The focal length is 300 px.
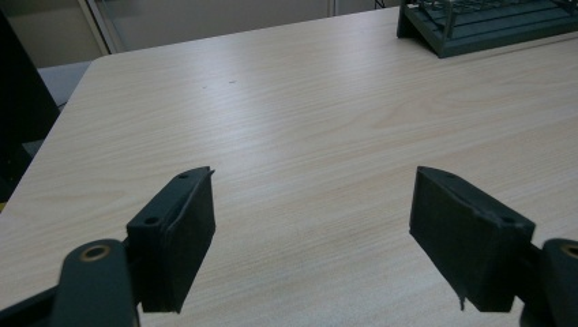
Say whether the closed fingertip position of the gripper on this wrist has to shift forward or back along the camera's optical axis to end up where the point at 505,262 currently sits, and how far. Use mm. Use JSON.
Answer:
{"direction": "back", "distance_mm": 48}

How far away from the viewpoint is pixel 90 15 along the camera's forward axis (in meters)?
1.32

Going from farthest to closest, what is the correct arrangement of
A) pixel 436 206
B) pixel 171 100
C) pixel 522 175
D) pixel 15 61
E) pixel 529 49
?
pixel 15 61 → pixel 529 49 → pixel 171 100 → pixel 522 175 → pixel 436 206

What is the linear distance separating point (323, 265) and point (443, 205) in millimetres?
95

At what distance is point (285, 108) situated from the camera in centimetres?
29.5

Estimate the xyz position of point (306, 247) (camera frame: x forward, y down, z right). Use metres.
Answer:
(0.172, 0.049, 0.010)

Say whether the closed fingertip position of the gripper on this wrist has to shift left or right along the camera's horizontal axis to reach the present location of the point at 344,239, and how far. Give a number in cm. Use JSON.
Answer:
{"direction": "right", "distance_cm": 2.3}

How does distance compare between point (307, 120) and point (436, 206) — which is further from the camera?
point (307, 120)

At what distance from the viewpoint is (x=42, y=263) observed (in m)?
0.17

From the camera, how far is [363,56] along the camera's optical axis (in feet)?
1.26

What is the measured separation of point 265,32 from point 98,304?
0.51 meters

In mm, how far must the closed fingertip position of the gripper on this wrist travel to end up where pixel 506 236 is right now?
63

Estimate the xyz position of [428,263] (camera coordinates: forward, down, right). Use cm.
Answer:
(15.9, 5.4, 7.5)

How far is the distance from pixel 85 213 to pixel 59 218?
17 mm

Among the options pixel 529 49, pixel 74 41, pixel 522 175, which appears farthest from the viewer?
pixel 74 41

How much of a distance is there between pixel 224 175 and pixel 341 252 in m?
0.11

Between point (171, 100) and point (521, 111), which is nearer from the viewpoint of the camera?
point (521, 111)

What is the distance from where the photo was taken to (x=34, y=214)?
0.678 feet

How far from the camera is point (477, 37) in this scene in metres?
0.36

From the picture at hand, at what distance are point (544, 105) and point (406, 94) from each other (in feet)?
0.39

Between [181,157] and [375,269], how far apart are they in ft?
0.57

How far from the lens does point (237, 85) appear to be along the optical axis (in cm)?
34.2

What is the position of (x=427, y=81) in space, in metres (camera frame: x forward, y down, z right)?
(0.319, -0.090, 0.150)

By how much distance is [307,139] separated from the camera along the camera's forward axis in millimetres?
253

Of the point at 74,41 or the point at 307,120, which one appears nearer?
the point at 307,120

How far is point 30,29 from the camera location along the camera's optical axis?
1.37 meters

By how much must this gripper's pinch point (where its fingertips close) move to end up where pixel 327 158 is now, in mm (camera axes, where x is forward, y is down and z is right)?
(118, -11, 21)
